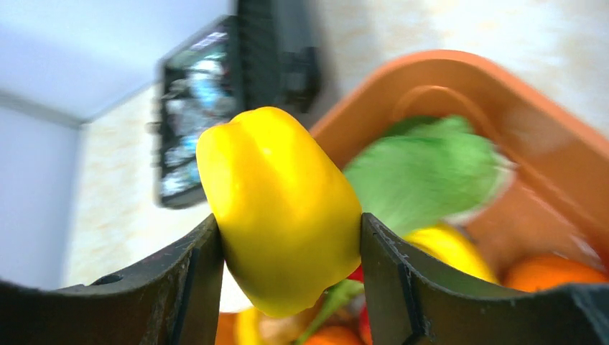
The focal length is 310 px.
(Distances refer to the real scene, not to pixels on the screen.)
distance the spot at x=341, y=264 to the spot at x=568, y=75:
0.366 meters
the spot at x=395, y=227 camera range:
0.240 meters
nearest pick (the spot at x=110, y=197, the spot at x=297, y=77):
The spot at x=297, y=77
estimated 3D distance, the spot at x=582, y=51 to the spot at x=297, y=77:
0.313 meters
